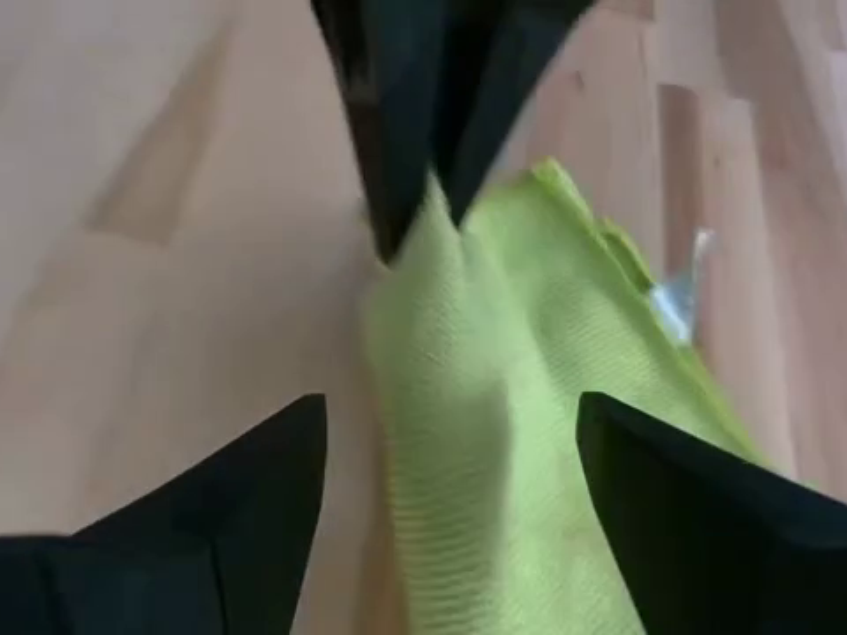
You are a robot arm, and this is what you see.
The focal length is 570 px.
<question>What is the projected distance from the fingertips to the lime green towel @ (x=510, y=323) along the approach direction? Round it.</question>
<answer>8 centimeters</answer>
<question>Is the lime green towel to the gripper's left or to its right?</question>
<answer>right</answer>
